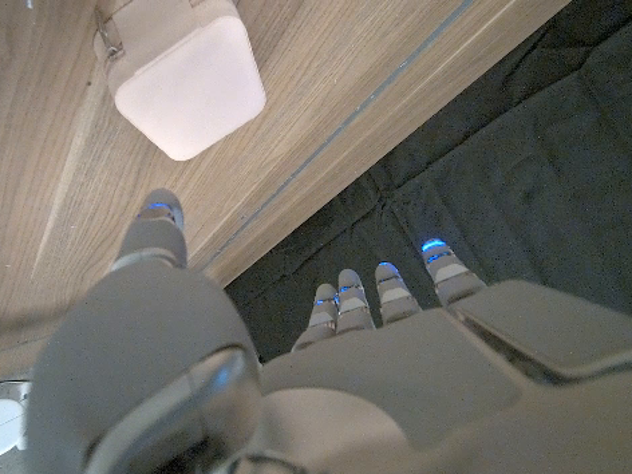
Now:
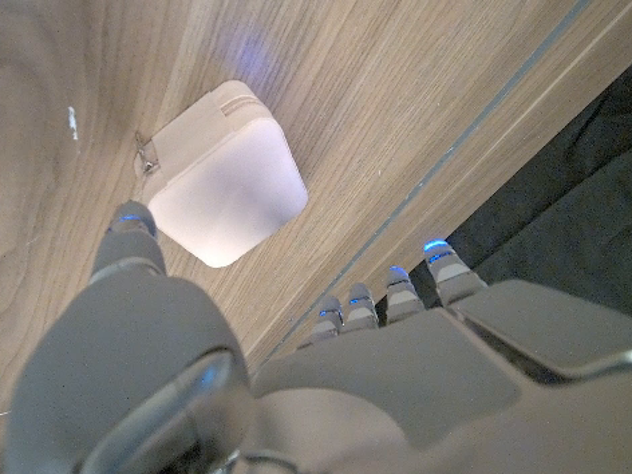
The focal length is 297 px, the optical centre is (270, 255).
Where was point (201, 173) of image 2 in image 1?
[168, 66]
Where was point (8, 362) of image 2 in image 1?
out of view
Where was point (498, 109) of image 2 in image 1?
[452, 28]
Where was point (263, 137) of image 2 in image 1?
[228, 36]
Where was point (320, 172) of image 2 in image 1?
[280, 73]
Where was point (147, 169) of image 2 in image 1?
[112, 54]
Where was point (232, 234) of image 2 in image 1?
[193, 131]
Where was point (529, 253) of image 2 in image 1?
[451, 173]
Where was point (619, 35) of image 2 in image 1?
out of view
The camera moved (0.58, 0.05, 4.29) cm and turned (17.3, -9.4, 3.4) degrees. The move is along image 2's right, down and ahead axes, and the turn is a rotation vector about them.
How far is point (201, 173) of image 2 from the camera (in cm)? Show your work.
Match in image 1: (168, 66)
Lens distortion: small, but non-square pixels can throw off triangulation
Depth by eye: about 18.3 cm
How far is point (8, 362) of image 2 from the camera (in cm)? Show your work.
Match in image 1: out of view, so can't triangulate
Depth by eye: about 28.8 cm
